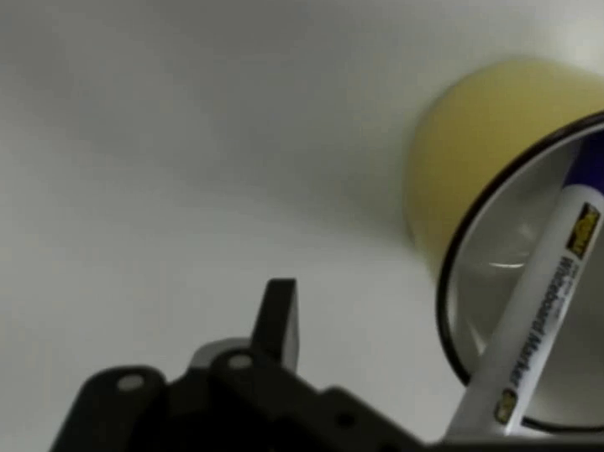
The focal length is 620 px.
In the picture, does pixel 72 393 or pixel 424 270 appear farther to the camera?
pixel 72 393

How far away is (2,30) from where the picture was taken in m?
0.20

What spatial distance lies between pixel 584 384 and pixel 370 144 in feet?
0.35

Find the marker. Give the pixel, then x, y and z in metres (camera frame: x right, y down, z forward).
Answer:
(539, 303), at (0.059, 0.019, 0.148)

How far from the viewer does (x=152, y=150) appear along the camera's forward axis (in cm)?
22.2

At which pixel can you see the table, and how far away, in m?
(104, 261), 0.241 m

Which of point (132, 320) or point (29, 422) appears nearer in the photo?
point (132, 320)

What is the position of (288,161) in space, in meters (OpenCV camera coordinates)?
(-0.005, -0.024, 0.225)

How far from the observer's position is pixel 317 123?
219 mm

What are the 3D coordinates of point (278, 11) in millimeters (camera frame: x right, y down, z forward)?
(-7, -70, 203)

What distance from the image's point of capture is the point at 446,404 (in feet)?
0.91

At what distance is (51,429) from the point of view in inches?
10.85

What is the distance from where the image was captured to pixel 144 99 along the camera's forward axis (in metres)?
0.21

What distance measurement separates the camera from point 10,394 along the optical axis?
267mm

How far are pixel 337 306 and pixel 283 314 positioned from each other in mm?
120

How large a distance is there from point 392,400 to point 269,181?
0.392 feet

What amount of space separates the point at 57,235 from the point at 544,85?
6.96 inches

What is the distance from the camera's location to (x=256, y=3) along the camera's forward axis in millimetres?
202

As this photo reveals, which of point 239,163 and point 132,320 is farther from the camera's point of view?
point 132,320
